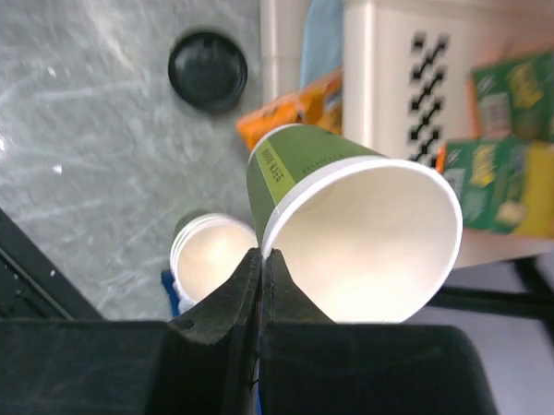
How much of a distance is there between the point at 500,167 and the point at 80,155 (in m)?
0.424

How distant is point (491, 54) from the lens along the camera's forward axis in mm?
325

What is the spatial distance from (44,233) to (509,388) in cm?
57.2

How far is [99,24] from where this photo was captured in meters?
0.408

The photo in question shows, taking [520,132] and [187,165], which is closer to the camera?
[520,132]

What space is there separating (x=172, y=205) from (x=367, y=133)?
27.6cm

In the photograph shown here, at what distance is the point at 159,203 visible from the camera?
1.507 ft

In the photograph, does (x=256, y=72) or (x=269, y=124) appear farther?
(x=256, y=72)

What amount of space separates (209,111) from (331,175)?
37.1cm

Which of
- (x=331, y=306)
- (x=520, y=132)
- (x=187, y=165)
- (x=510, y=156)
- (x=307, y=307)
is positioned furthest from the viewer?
(x=187, y=165)

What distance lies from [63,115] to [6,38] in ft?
0.296

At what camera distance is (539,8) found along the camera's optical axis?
1.102 ft

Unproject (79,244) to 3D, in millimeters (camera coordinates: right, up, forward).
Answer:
(-236, -45, 433)

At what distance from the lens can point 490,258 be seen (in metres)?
0.352

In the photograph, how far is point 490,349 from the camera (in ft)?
1.543

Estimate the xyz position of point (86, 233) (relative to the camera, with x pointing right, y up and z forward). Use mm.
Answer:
(-229, -32, 433)

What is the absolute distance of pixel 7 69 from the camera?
15.13 inches

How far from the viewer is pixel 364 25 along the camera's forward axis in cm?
27.8

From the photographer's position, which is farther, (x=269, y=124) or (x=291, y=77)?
(x=291, y=77)

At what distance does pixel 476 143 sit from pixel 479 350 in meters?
0.328

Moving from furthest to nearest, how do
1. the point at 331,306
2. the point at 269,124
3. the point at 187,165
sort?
the point at 187,165 → the point at 269,124 → the point at 331,306

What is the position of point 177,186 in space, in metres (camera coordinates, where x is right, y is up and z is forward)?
(-0.127, 0.026, 0.464)

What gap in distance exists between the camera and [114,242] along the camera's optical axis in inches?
17.58
